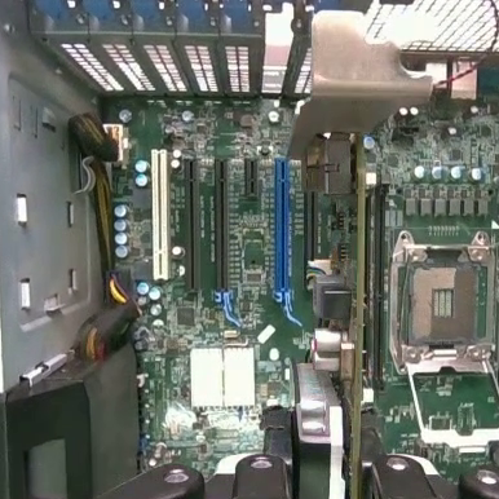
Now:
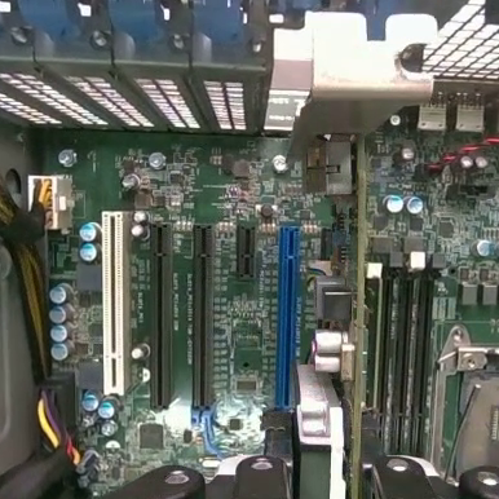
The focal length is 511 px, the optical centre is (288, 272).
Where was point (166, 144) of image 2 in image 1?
[193, 104]
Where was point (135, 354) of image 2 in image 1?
[174, 252]
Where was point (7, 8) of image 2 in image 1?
[117, 6]
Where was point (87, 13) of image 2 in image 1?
[162, 7]
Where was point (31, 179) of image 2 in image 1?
[105, 126]
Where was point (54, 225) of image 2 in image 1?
[120, 158]
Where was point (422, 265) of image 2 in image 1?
[374, 182]
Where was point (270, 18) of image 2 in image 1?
[264, 7]
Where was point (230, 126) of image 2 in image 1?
[239, 87]
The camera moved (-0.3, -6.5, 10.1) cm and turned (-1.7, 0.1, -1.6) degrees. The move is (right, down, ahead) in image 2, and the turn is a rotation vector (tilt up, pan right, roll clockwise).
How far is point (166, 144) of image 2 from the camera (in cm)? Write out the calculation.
Same point in image 1: (193, 104)
Lens distortion: small
Corrected for the turn = (193, 104) rotated by (1.7, -0.1, 1.6) degrees = (196, 84)
Parallax in y = 84 - 144 = -60 px
Pixels from centre = 84 - 272 = -188 px
Depth = (focal length × move down - pixels from centre × move ahead) / parallax = (511 × (-6.5) - (-188) × 10.1) / (-60) = (-3321.5 - (-1898.8)) / (-60) = -1422.7 / (-60) = 23.7 cm
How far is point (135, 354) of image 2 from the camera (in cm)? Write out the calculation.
Same point in image 1: (174, 252)
Lens distortion: small
Corrected for the turn = (174, 252) rotated by (1.7, -0.1, 1.6) degrees = (174, 234)
Parallax in y = 234 - 354 = -120 px
Pixels from centre = 234 - 272 = -38 px
Depth = (focal length × move down - pixels from centre × move ahead) / parallax = (511 × (-6.5) - (-38) × 10.1) / (-120) = (-3321.5 - (-383.8)) / (-120) = -2937.7 / (-120) = 24.5 cm
